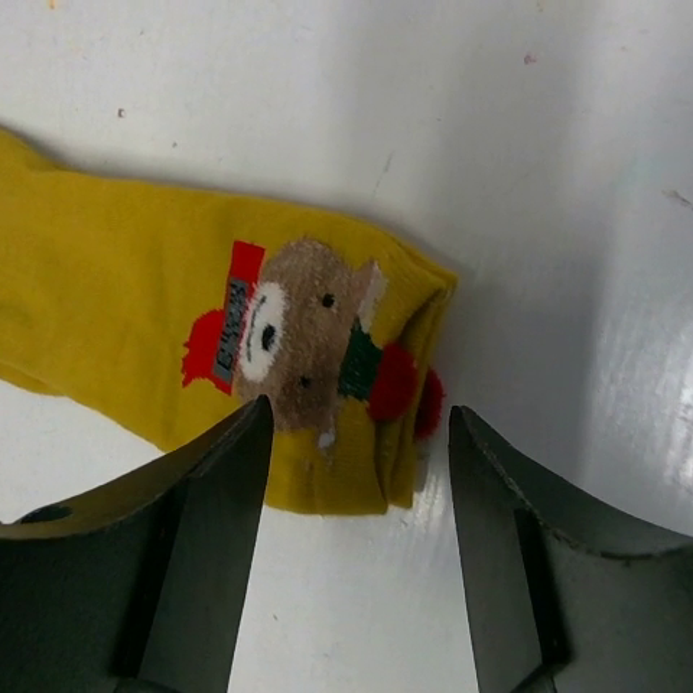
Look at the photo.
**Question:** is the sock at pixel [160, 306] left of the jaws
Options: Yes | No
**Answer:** Yes

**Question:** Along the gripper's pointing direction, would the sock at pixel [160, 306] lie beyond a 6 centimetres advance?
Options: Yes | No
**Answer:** No

